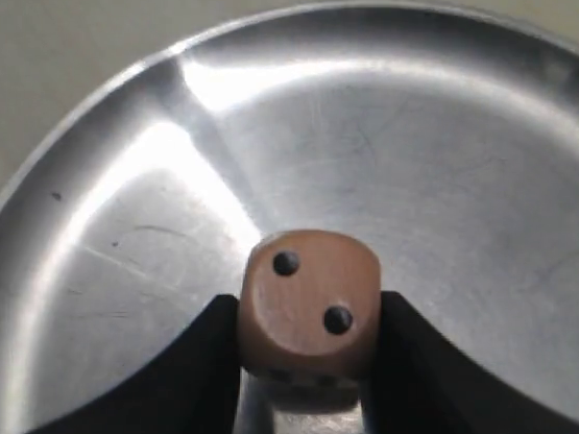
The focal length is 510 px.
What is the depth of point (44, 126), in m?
0.195
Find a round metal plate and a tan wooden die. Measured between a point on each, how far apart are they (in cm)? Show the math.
Round metal plate: at (458, 160), depth ≈ 16.6 cm
Tan wooden die: at (310, 307), depth ≈ 10.1 cm
Offset across the image ≈ 6.1 cm
Depth offset = 16.6 - 10.1 = 6.5 cm
Straight-line distance = √(offset across the image² + depth offset²) = √(6.1² + 6.5²) = 8.9 cm
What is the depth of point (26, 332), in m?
0.151
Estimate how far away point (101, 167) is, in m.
0.171
